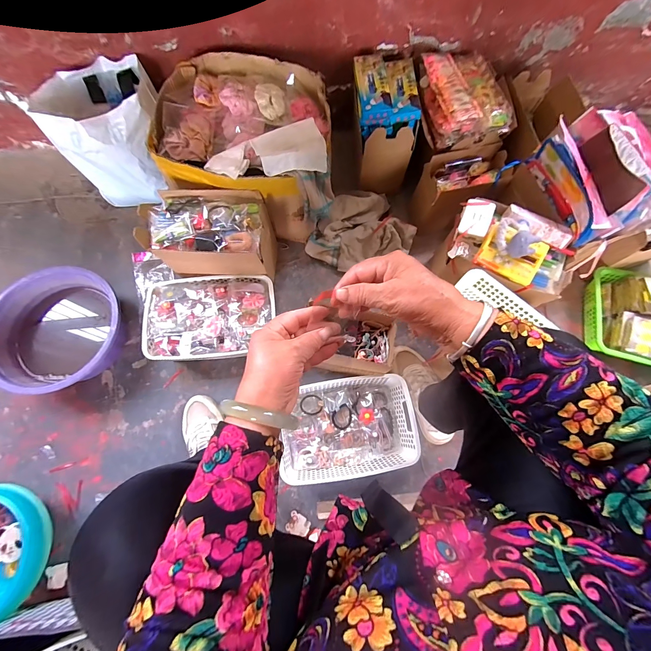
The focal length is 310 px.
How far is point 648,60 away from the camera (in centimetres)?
93.2

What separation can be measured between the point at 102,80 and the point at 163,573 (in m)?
1.054

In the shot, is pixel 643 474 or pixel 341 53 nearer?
pixel 643 474

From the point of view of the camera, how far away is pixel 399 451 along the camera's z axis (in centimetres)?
71.2

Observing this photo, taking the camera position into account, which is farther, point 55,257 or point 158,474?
point 55,257

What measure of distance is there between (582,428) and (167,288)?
78.7 cm

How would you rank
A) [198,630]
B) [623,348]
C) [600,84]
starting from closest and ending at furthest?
1. [198,630]
2. [623,348]
3. [600,84]

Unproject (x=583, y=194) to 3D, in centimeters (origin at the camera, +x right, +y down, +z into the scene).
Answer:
(49.8, -25.3, 59.5)

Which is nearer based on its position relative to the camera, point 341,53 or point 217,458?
point 217,458

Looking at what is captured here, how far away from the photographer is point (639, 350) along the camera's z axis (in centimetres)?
74.6

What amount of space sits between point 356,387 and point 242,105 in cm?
70.1

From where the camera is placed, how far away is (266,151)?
63.6cm

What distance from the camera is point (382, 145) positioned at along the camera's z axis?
0.781 m

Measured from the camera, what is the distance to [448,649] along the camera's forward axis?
17.3cm

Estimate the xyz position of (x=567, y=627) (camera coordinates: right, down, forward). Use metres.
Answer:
(0.131, 0.164, 0.168)

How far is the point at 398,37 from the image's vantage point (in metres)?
0.781

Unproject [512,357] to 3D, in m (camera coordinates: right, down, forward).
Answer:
(0.159, 0.027, 0.262)

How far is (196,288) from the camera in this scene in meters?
0.748

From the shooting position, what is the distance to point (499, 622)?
0.181 meters

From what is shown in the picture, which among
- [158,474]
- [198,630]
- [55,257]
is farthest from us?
[55,257]

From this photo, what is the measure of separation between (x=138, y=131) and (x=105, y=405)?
0.659m

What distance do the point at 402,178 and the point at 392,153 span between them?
112 mm

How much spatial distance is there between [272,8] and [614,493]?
1.025m
